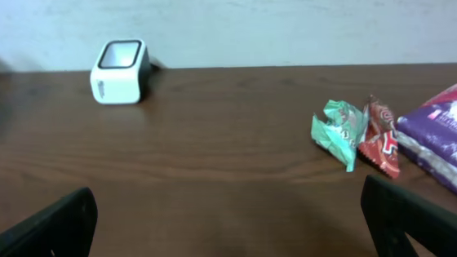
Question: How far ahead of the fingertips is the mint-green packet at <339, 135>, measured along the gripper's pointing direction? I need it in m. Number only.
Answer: 0.209

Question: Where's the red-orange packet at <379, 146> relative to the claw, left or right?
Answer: right

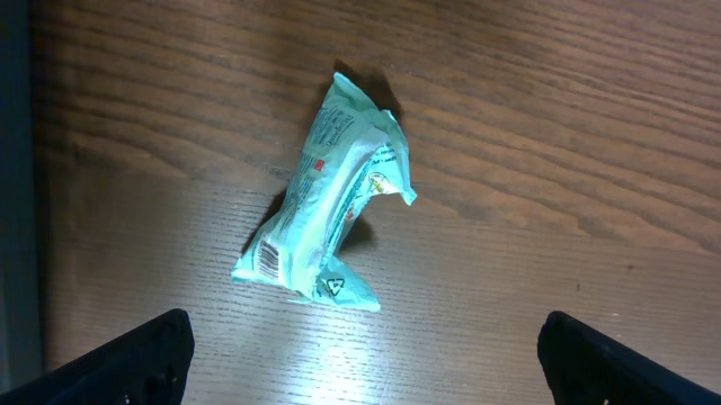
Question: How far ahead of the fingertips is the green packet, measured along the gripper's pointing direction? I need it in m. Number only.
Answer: 0.087

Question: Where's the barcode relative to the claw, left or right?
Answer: left

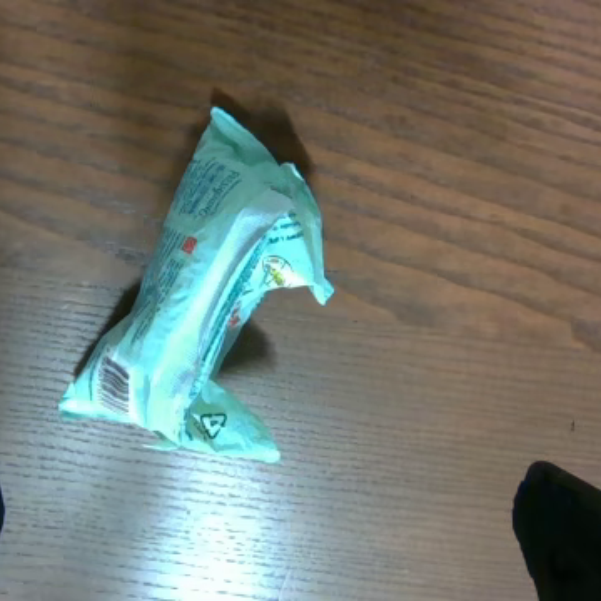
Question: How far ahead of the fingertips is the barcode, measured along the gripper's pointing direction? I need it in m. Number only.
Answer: 0.082

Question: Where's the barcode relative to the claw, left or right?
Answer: left

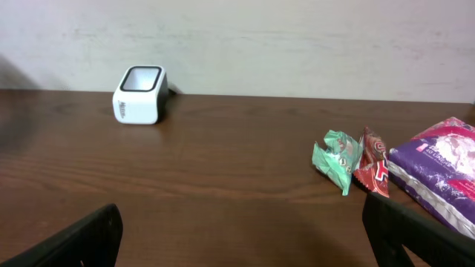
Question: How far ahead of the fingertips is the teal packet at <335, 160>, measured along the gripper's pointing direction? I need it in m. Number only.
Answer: 0.210

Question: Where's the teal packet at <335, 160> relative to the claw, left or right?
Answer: right

